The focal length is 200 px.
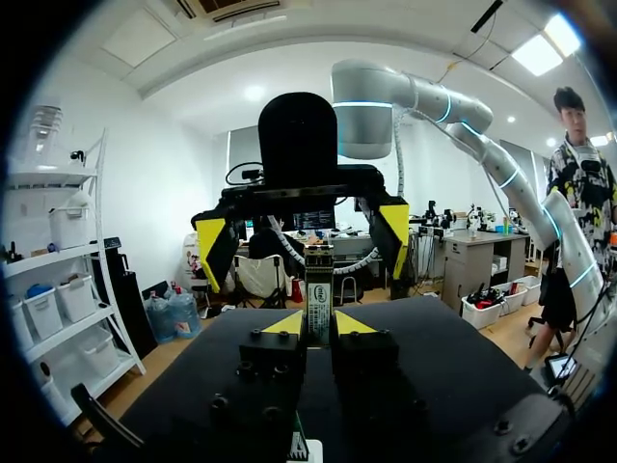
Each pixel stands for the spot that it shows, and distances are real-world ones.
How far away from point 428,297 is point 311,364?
0.422 meters

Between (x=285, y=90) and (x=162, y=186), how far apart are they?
6.293ft

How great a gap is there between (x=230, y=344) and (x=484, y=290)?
2.088 meters

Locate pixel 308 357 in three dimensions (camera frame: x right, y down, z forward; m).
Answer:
(-0.021, 0.246, 0.360)

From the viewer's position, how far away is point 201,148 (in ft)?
8.794

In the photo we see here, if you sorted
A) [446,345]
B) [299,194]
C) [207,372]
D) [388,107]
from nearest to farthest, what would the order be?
[299,194]
[388,107]
[207,372]
[446,345]

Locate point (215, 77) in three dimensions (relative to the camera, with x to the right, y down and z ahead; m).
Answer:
(-1.042, -1.607, 1.389)

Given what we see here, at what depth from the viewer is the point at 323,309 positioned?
0.101m

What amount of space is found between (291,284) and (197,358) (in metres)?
1.712

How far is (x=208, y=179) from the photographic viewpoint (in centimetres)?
296.6

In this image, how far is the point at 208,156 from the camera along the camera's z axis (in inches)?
114.09

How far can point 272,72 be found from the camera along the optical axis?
1.543 m

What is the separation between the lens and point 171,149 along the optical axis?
6.548 feet

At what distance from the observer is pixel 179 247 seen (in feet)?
7.508

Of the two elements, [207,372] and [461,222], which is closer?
[207,372]

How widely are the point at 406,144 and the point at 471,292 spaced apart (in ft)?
7.777

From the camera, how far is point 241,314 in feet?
1.805

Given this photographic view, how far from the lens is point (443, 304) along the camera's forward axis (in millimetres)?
487

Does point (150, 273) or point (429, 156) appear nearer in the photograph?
point (150, 273)

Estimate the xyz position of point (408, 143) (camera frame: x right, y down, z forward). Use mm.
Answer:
(1426, -1467, 2748)

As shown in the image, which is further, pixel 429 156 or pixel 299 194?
pixel 429 156

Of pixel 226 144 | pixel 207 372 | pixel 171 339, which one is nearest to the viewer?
pixel 207 372

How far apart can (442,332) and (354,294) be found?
4.236 ft
